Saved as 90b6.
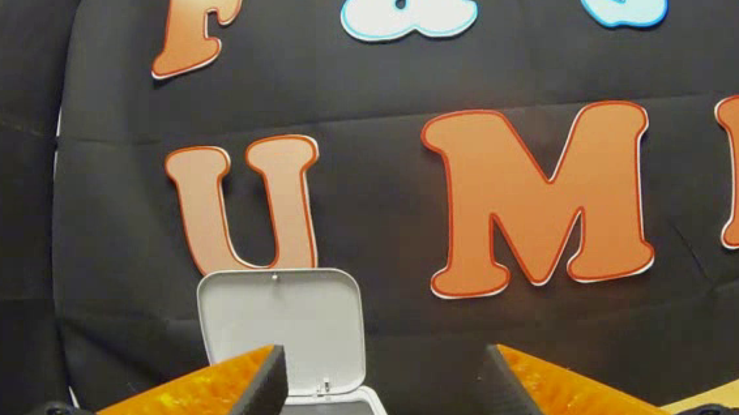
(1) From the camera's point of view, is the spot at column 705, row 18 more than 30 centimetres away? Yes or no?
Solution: Yes.
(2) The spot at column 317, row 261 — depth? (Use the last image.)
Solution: 70.4 centimetres.
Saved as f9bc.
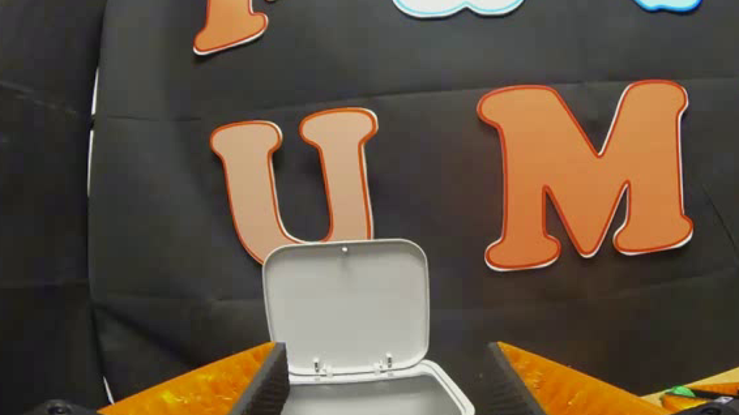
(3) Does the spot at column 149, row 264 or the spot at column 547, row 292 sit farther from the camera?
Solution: The spot at column 149, row 264.
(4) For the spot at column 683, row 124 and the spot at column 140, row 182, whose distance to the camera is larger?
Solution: The spot at column 140, row 182.
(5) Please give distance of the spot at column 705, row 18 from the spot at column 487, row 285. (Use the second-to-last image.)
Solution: 74.9 centimetres.
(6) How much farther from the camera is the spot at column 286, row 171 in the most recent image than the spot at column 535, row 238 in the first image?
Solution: 12.9 centimetres.
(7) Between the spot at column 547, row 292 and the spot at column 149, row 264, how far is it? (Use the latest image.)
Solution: 77.7 centimetres.
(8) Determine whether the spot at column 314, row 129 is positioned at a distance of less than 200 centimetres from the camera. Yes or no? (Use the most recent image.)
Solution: Yes.
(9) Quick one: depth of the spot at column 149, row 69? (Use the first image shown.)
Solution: 80.8 centimetres.
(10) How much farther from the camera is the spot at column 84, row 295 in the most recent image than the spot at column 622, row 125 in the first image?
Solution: 15.5 centimetres.
